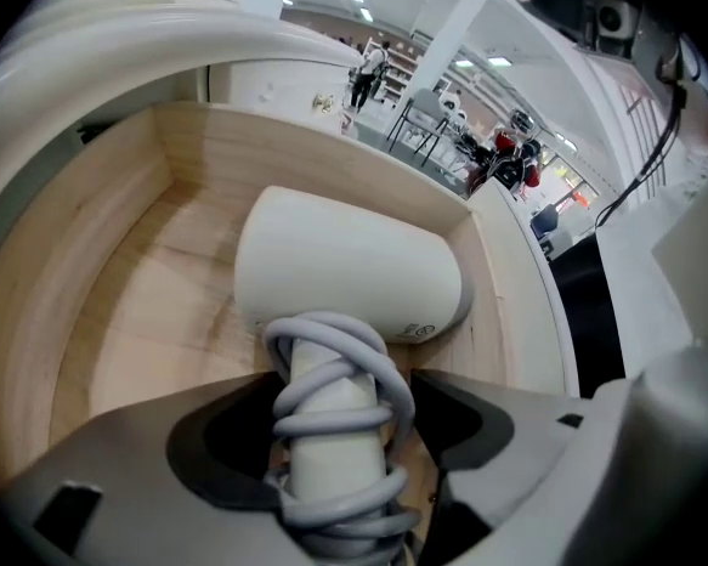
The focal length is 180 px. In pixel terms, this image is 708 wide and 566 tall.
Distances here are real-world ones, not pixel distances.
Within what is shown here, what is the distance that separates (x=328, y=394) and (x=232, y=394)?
0.03 metres

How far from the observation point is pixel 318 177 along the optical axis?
0.344 ft

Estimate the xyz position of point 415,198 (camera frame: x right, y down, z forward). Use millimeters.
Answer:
(42, -57, 114)

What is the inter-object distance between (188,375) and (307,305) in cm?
11.4

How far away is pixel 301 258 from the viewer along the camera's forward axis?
0.209 ft

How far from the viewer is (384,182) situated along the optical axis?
0.11 meters

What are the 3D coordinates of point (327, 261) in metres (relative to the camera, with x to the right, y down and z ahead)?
(-0.010, -0.008, 0.066)

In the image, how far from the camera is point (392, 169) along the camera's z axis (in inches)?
3.93

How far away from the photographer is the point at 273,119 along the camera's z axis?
7.6 cm

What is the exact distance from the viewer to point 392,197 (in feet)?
0.38

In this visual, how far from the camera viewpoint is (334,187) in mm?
110

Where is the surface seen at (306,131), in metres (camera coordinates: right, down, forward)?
(-0.026, -0.084, 0.083)

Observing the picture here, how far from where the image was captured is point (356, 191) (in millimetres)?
112

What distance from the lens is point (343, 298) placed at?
0.227 ft
